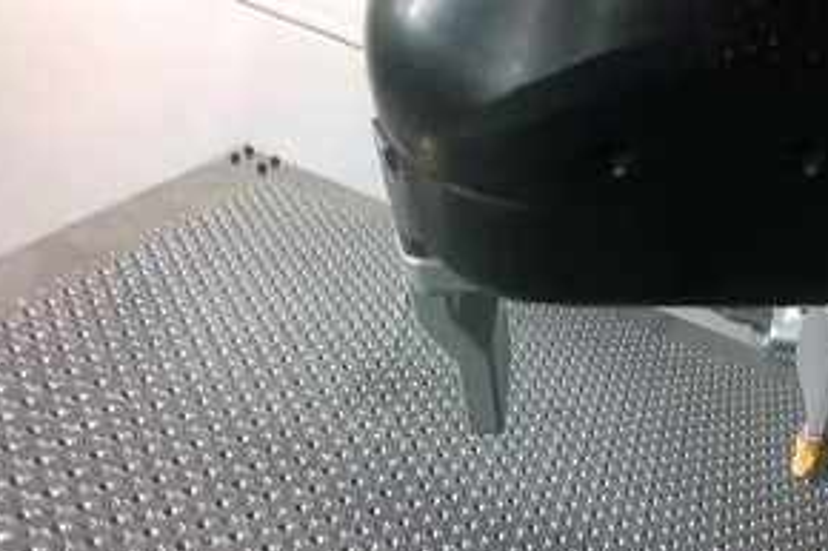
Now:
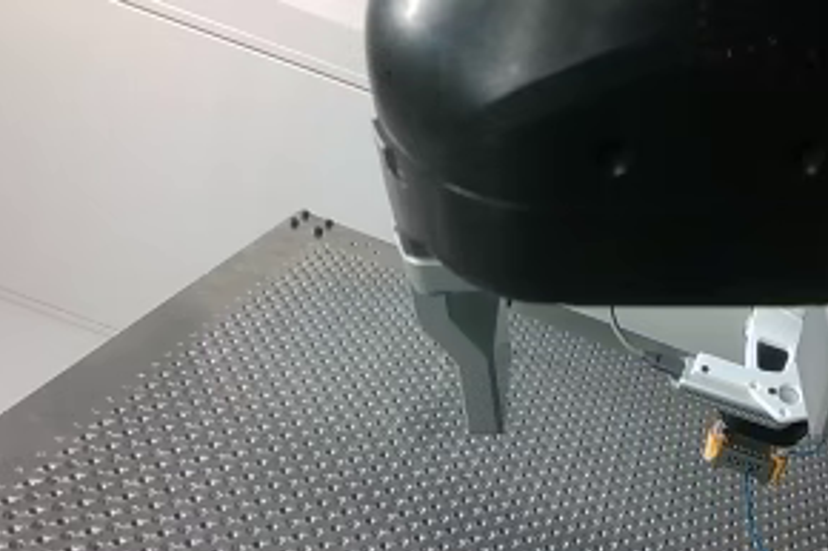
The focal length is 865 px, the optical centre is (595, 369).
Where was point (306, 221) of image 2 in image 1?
[249, 157]
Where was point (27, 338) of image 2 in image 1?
out of view
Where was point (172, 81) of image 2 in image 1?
[124, 25]
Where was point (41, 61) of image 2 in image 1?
out of view
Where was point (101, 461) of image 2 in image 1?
out of view
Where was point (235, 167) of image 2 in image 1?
[191, 122]
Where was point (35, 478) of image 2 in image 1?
out of view
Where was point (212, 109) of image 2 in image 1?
[166, 58]
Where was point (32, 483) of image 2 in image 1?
out of view
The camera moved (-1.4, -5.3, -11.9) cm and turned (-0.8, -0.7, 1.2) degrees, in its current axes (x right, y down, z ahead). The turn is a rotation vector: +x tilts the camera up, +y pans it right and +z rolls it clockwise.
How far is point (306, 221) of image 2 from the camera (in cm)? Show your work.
In image 1: (249, 157)
Lens distortion: small
Without the rotation = (249, 157) rotated by (0.8, 0.7, -1.2) degrees = (256, 152)
Parallax in y = 152 − 221 = -69 px
Pixels from centre = 152 − 369 = -217 px
Depth = (focal length × move down − pixels from centre × move ahead) / parallax = (865 × (-5.3) − (-217) × (-11.9)) / (-69) = (-4584.5 − 2582.3) / (-69) = -7166.8 / (-69) = 103.9 cm
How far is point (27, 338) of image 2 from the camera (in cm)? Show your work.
In image 1: out of view, so can't triangulate
Depth ≈ 174.0 cm
